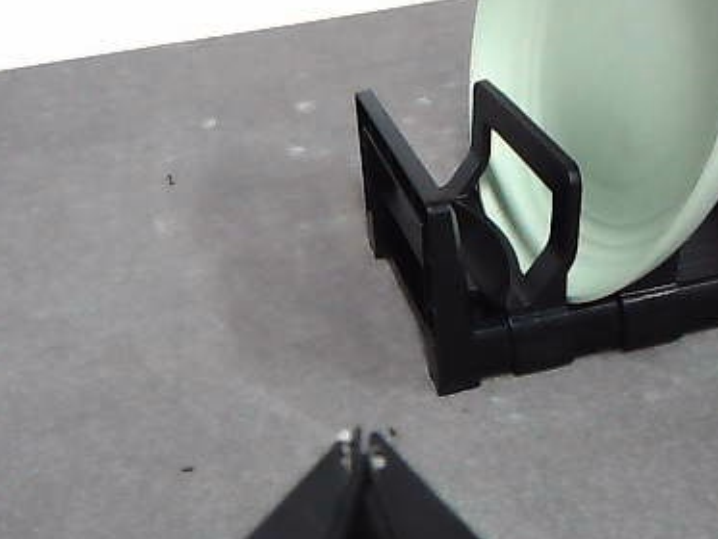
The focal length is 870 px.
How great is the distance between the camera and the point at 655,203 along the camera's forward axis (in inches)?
12.38

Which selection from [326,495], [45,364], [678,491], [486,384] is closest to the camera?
[326,495]

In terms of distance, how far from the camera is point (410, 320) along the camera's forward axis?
1.219ft

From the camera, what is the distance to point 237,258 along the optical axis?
430 millimetres

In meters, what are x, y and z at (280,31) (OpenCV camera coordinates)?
(-0.067, -0.203, 0.750)

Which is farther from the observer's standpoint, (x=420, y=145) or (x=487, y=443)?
(x=420, y=145)

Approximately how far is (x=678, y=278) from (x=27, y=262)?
310 millimetres

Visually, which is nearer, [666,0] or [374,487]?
[374,487]

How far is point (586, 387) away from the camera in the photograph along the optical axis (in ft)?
1.059

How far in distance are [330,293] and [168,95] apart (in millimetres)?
308

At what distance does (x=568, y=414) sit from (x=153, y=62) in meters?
0.511

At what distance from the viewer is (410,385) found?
0.335m

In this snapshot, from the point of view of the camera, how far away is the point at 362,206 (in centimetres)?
46.3

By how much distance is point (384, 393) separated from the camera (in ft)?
1.088

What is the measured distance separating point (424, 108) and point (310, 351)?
26.1cm

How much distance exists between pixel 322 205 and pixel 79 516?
0.226 metres

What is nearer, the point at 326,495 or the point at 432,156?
the point at 326,495

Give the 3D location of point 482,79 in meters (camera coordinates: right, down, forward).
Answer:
(0.058, -0.089, 0.412)

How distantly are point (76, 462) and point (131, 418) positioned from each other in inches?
1.05

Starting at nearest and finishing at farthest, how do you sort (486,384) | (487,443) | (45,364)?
(487,443) < (486,384) < (45,364)

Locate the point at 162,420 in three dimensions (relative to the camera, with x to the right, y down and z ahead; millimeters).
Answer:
(-74, 57, 329)

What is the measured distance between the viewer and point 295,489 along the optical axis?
0.109 m

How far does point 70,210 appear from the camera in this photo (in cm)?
49.1
